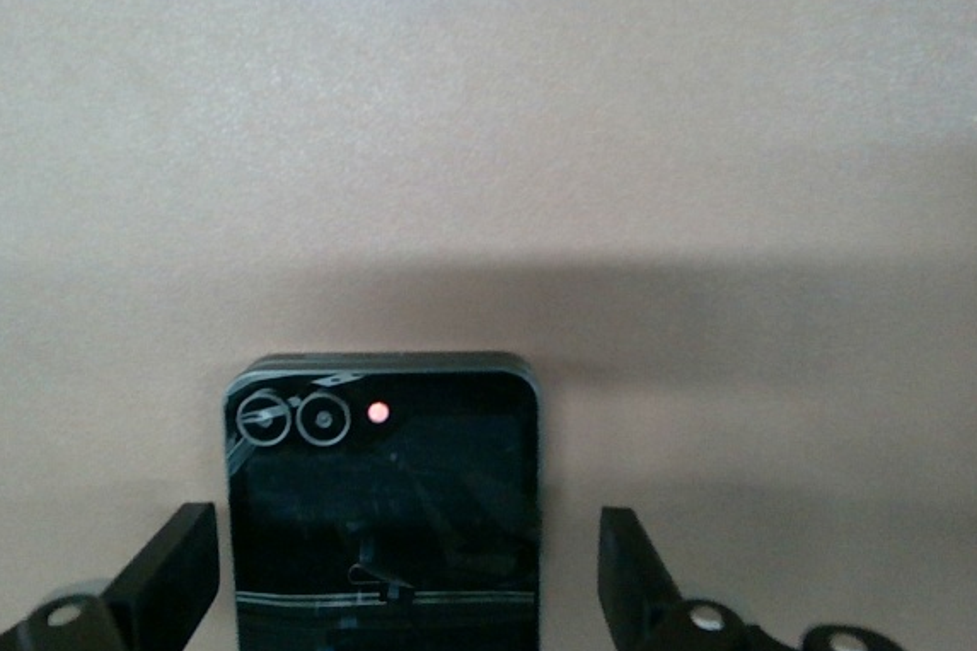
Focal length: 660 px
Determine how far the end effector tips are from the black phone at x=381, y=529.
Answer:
1.6 cm
